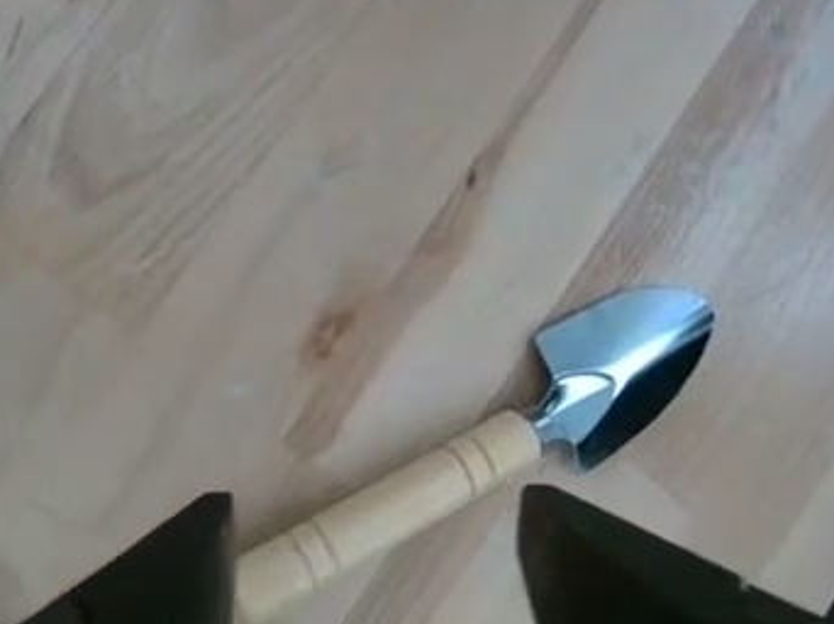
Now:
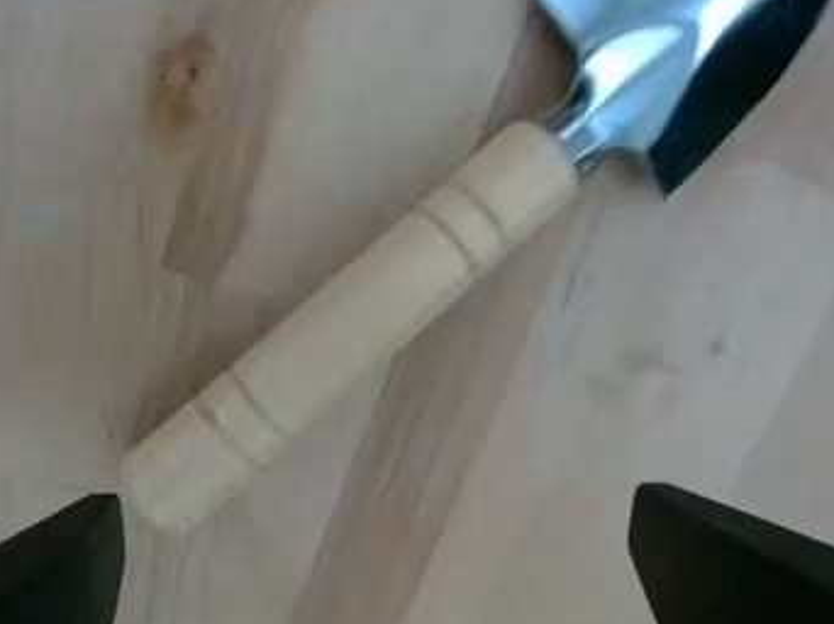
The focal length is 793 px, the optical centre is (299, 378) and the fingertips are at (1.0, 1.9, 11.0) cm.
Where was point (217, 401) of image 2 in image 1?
[303, 538]
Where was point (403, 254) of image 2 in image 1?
[431, 473]
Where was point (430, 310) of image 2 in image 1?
[441, 512]
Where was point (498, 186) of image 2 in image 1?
[496, 444]
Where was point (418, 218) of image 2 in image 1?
[445, 452]
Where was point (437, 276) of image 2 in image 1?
[450, 492]
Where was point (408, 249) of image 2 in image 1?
[435, 470]
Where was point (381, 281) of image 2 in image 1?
[414, 486]
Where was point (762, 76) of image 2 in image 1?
[645, 416]
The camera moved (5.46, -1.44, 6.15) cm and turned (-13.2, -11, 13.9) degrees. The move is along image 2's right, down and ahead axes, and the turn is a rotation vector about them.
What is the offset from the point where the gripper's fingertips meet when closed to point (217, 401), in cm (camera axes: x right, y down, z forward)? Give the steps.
Match in image 1: (303, 538)
Lens distortion: small
Without the rotation = (303, 538) rotated by (13.2, 11, -13.9) degrees = (472, 332)
Disparity in x = 472 − 217 = 255 px
Pixels from centre = 472 − 299 = 173 px
Depth = (focal length × move right − pixels from centre × move ahead) ÷ disparity = (793 × 5.46 − 173 × 6.15) ÷ 255 = (4329.78 − 1063.95) ÷ 255 = 3265.83 ÷ 255 = 12.8 cm
Right of the camera = (x − centre x) × depth ÷ focal length = (217 − 299) × 12.8 ÷ 793 = -1.3 cm
Down from the camera = (y − centre y) × depth ÷ focal length = (401 − 378) × 12.8 ÷ 793 = 0.4 cm
Offset = (right, down, depth) − fingertips = (-1.3, 0.4, 12.8) − (1.0, 1.9, 11.0) = (-2.3, -1.5, 1.8) cm
Between the fingers? no
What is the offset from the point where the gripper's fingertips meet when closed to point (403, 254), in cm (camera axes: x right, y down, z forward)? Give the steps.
Match in image 1: (431, 473)
Lens distortion: small
Without the rotation = (431, 473) rotated by (13.2, 11, -13.9) degrees = (592, 235)
Disparity in x = 592 − 403 = 189 px
Pixels from centre = 592 − 299 = 293 px
Depth = (focal length × move right − pixels from centre × move ahead) ÷ disparity = (793 × 5.46 − 293 × 6.15) ÷ 189 = (4329.78 − 1801.95) ÷ 189 = 2527.83 ÷ 189 = 13.4 cm
Right of the camera = (x − centre x) × depth ÷ focal length = (403 − 299) × 13.4 ÷ 793 = 1.8 cm
Down from the camera = (y − centre y) × depth ÷ focal length = (254 − 378) × 13.4 ÷ 793 = -2.1 cm
Offset = (right, down, depth) − fingertips = (1.8, -2.1, 13.4) − (1.0, 1.9, 11.0) = (0.8, -4.0, 2.4) cm
Between the fingers? no
